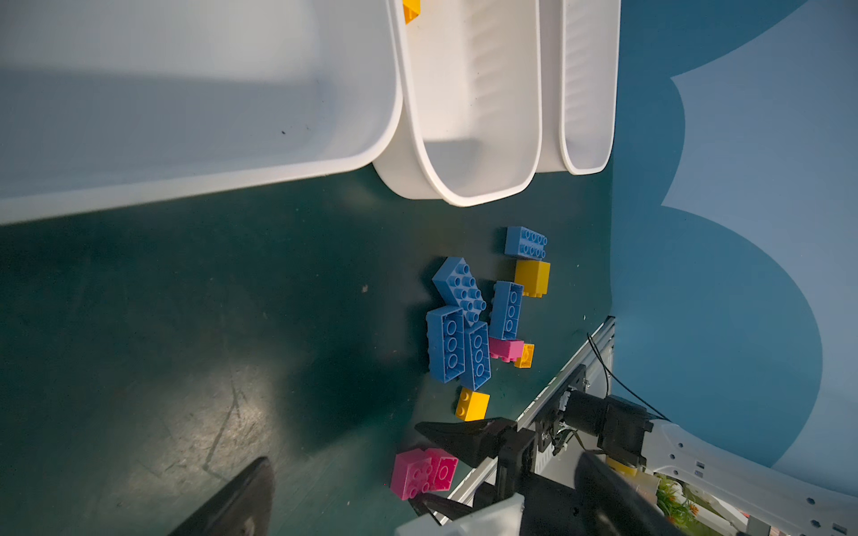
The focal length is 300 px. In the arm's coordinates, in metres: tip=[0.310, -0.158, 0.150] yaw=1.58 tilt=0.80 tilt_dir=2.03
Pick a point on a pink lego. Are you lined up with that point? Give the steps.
Pink lego: pixel (507, 350)
Where the gripper would land if lowered straight down: (272, 348)
Gap right in the image ≈ 0.249 m
Gap up in the image ≈ -0.055 m
Image right, in the arm's axes = (cos(yaw), sin(yaw)) = (cos(1.58), sin(1.58)) = (-0.009, 1.000)
Image up, in the arm's axes = (-sin(yaw), cos(yaw)) = (-1.000, -0.009)
Move = gap right * image right + gap up * image up = 0.249 * (-0.009, 1.000) + (-0.055) * (-1.000, -0.009) = (0.053, 0.249) m
Target = tip + move = (0.310, -0.158) + (0.053, 0.249) = (0.363, 0.091) m
Distance to move = sqrt(0.053^2 + 0.249^2) = 0.255 m
Lined up (within 0.02 m)? 0.255 >= 0.02, so no
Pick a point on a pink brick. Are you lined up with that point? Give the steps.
Pink brick: pixel (412, 466)
Where the gripper would land if lowered straight down: (272, 348)
Gap right in the image ≈ 0.110 m
Gap up in the image ≈ -0.129 m
Image right, in the arm's axes = (cos(yaw), sin(yaw)) = (cos(1.58), sin(1.58)) = (-0.009, 1.000)
Image up, in the arm's axes = (-sin(yaw), cos(yaw)) = (-1.000, -0.009)
Move = gap right * image right + gap up * image up = 0.110 * (-0.009, 1.000) + (-0.129) * (-1.000, -0.009) = (0.128, 0.111) m
Target = tip + move = (0.310, -0.158) + (0.128, 0.111) = (0.438, -0.047) m
Distance to move = sqrt(0.128^2 + 0.111^2) = 0.169 m
Lined up (within 0.02 m)? 0.169 >= 0.02, so no
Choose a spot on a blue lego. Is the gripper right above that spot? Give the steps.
Blue lego: pixel (445, 320)
Where the gripper would land if lowered straight down: (272, 348)
Gap right in the image ≈ 0.148 m
Gap up in the image ≈ -0.006 m (measured parallel to the ground, though from here the point appears above the landing spot)
Image right, in the arm's axes = (cos(yaw), sin(yaw)) = (cos(1.58), sin(1.58)) = (-0.009, 1.000)
Image up, in the arm's axes = (-sin(yaw), cos(yaw)) = (-1.000, -0.009)
Move = gap right * image right + gap up * image up = 0.148 * (-0.009, 1.000) + (-0.006) * (-1.000, -0.009) = (0.005, 0.148) m
Target = tip + move = (0.310, -0.158) + (0.005, 0.148) = (0.315, -0.010) m
Distance to move = sqrt(0.005^2 + 0.148^2) = 0.148 m
Lined up (within 0.02 m)? 0.148 >= 0.02, so no
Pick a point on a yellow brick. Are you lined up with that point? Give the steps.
Yellow brick: pixel (532, 270)
Where the gripper would land if lowered straight down: (272, 348)
Gap right in the image ≈ 0.304 m
Gap up in the image ≈ 0.029 m
Image right, in the arm's axes = (cos(yaw), sin(yaw)) = (cos(1.58), sin(1.58)) = (-0.009, 1.000)
Image up, in the arm's axes = (-sin(yaw), cos(yaw)) = (-1.000, -0.009)
Move = gap right * image right + gap up * image up = 0.304 * (-0.009, 1.000) + 0.029 * (-1.000, -0.009) = (-0.032, 0.304) m
Target = tip + move = (0.310, -0.158) + (-0.032, 0.304) = (0.278, 0.146) m
Distance to move = sqrt((-0.032)^2 + 0.304^2) = 0.306 m
Lined up (within 0.02 m)? 0.306 >= 0.02, so no
